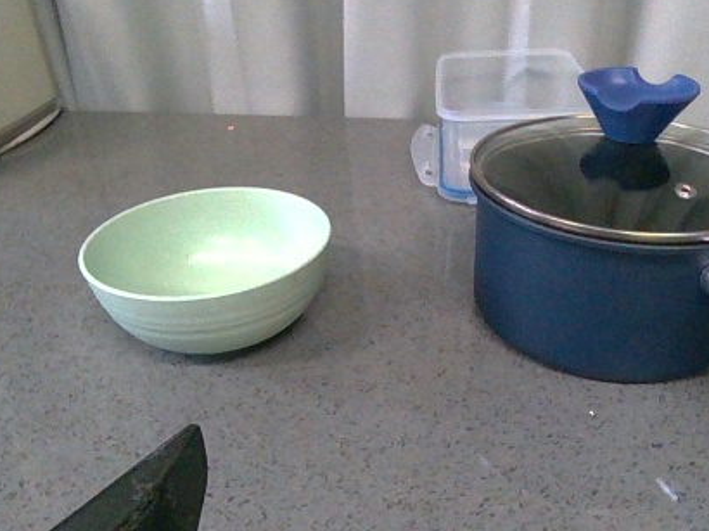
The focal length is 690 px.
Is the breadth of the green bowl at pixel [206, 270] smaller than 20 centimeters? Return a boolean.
True
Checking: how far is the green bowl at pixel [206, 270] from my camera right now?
43.5 centimeters
